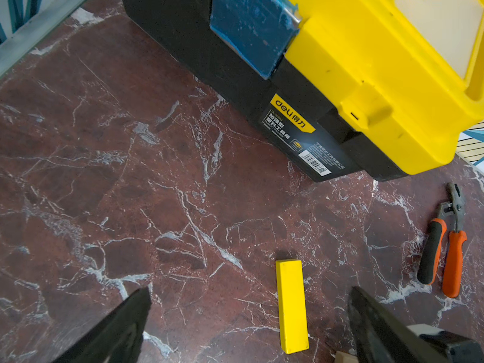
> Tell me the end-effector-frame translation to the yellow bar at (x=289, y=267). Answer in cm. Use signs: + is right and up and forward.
(5.0, -10.9, 11.2)
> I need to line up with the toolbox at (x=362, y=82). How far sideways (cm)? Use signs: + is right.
7.7
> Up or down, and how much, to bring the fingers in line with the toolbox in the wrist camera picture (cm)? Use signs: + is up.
8.2
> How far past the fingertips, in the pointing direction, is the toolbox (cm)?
8.9
